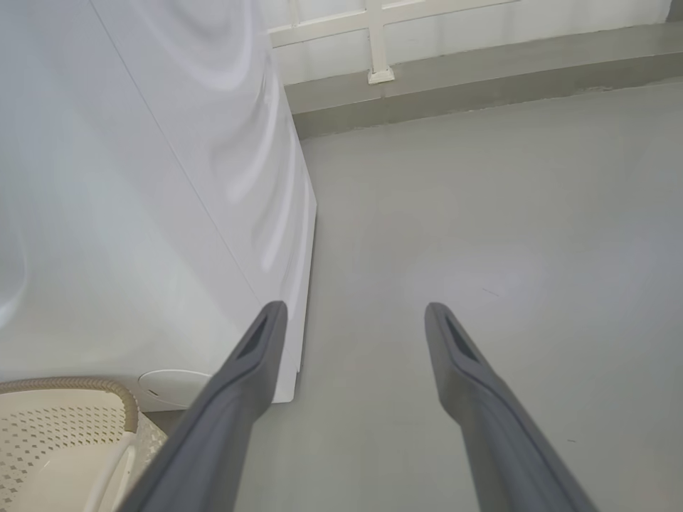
Q: Next: pixel (20, 55) or pixel (606, 490), which is closer to the camera? Tell me briefly.
A: Looks like pixel (20, 55).
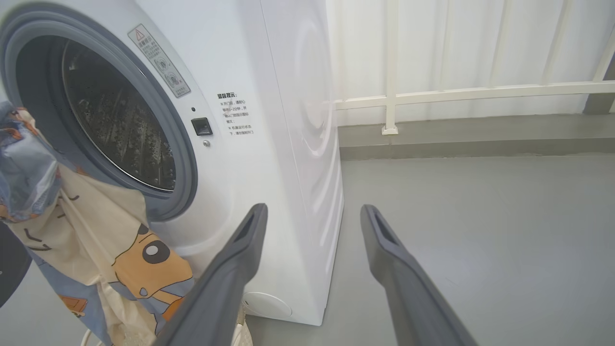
Q: Next: pixel (116, 144) or pixel (311, 93), which is closer to the camera? Tell me briefly.
A: Looks like pixel (311, 93).
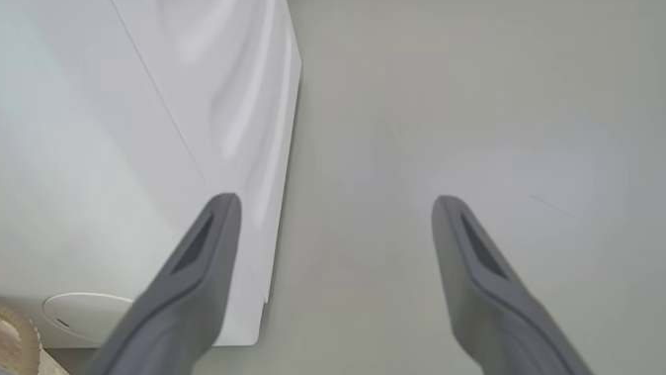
Q: Next: pixel (514, 362) or pixel (166, 43), which is closer to the camera? Tell me briefly.
A: Looks like pixel (514, 362).
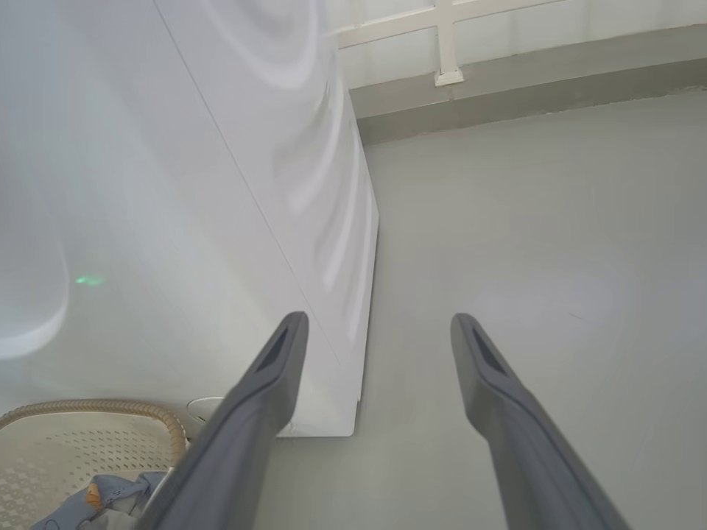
Q: Next: pixel (589, 444) or pixel (437, 382), which is closer to the camera? Tell me briefly.
A: Looks like pixel (589, 444).
